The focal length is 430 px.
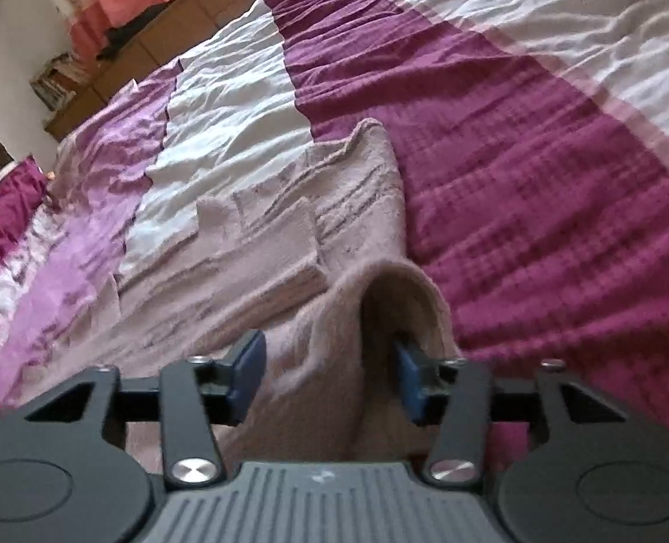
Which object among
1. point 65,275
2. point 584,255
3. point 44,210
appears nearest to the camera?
point 584,255

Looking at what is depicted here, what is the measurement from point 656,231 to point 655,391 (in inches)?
2.62

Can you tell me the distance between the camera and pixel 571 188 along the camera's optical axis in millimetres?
180

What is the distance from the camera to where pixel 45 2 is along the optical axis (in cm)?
191.6

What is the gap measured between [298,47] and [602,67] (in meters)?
0.507

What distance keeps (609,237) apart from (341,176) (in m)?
0.181

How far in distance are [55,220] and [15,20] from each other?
2.109 metres

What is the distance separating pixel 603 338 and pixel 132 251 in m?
0.500

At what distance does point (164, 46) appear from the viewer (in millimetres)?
1988

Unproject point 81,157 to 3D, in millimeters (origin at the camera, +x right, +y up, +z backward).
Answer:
(-738, 321, -1096)

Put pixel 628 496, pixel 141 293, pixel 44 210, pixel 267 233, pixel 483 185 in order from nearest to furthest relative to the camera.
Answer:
pixel 628 496
pixel 483 185
pixel 267 233
pixel 141 293
pixel 44 210

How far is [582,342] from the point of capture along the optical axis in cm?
13.8

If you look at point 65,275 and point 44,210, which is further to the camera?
point 44,210

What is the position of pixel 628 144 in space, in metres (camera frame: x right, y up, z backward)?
(0.143, 0.058, -0.171)

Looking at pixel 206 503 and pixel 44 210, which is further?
pixel 44 210

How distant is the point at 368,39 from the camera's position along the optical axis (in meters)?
0.474

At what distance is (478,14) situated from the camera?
33.9 centimetres

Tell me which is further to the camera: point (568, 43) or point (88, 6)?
point (88, 6)

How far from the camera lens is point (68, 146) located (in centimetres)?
114.9

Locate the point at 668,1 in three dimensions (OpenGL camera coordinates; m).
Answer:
(0.240, 0.183, -0.196)

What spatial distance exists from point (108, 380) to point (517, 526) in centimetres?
8.0

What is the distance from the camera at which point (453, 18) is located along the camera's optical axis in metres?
0.370

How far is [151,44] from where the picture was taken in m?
1.976
